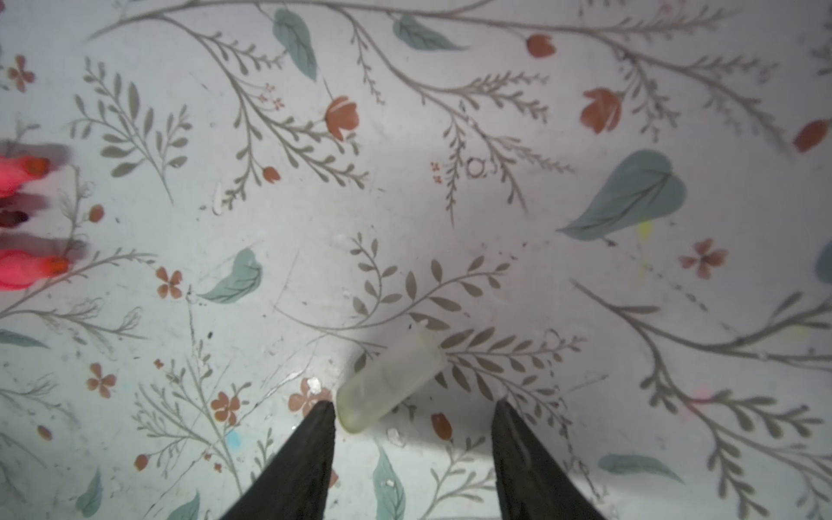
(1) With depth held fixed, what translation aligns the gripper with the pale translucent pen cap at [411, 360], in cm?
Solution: Right: 0.1 centimeters, up: 1.3 centimeters.
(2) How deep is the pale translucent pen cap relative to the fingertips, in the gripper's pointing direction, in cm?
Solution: 1.1 centimeters.
